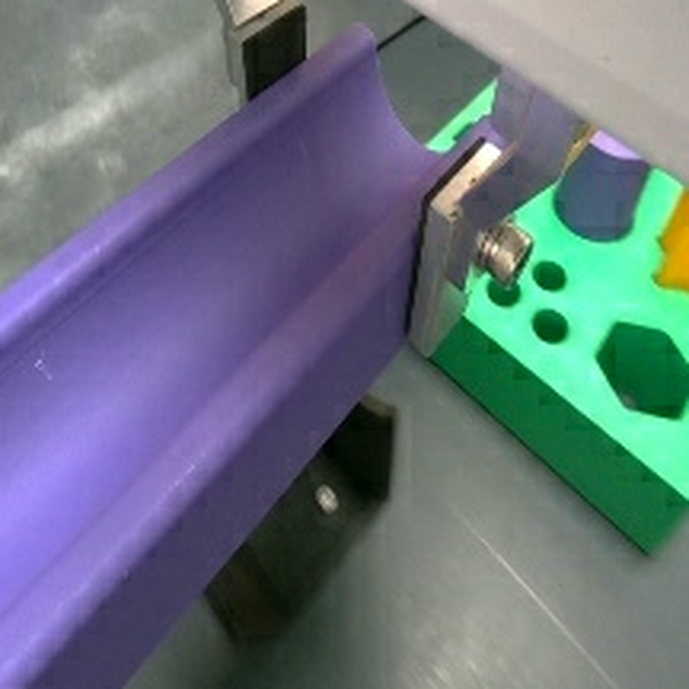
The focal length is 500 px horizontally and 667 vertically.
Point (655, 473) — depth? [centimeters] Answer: 25.2cm
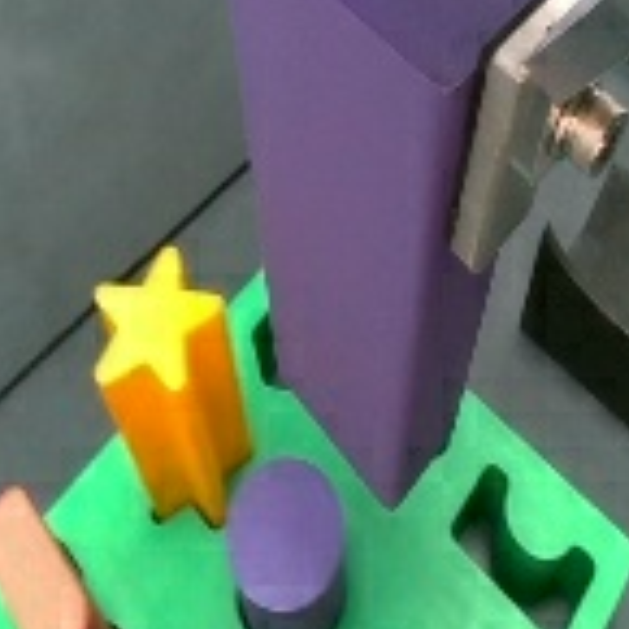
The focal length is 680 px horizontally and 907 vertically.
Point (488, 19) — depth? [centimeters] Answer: 11.7cm
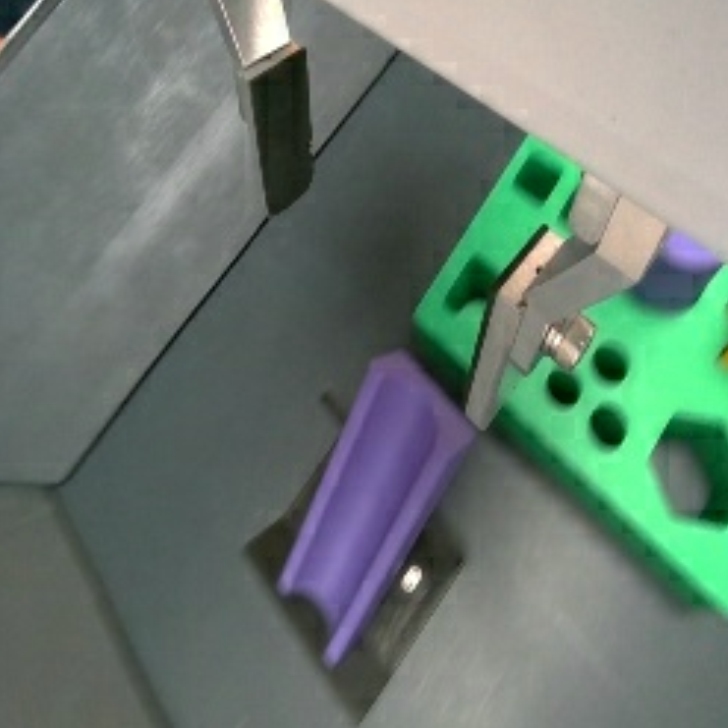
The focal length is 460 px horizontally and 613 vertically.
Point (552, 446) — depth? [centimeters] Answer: 29.6cm
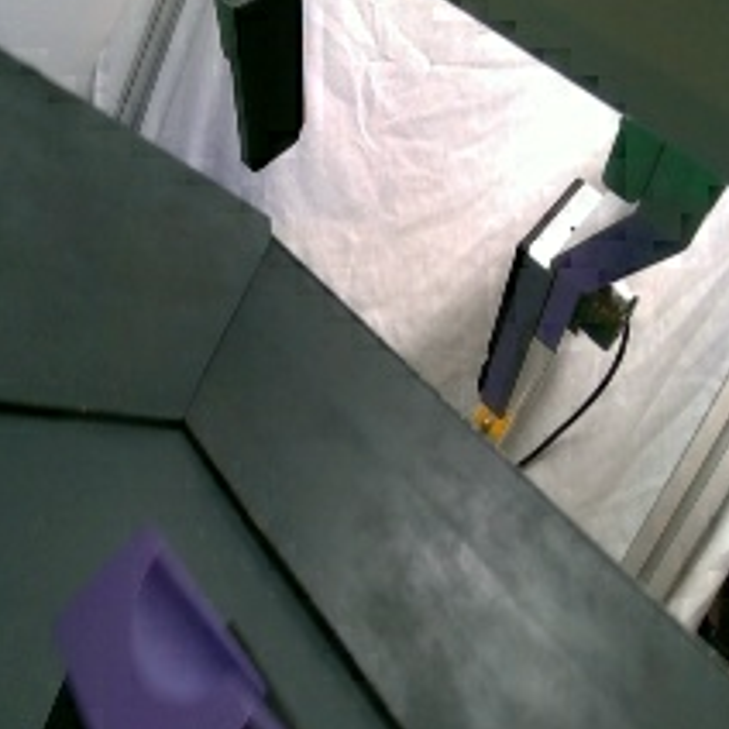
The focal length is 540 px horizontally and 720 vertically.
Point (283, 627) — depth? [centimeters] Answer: 39.7cm
